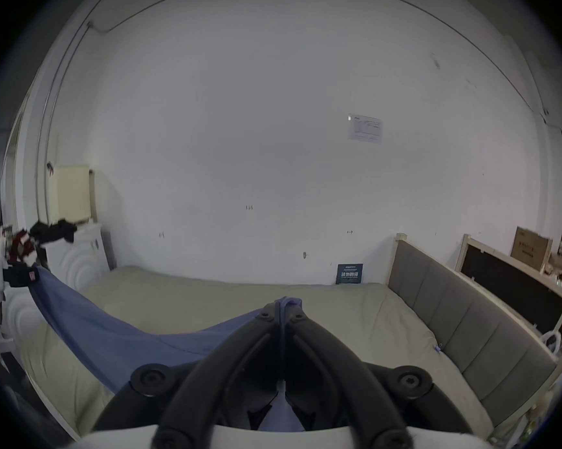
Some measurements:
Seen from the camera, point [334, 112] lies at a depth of 91.3 centimeters.
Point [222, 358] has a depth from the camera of 5.6 centimeters.
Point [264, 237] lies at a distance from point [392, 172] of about 89.4 centimeters.
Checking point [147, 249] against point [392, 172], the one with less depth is point [392, 172].
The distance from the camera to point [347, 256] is 110.6 centimeters.
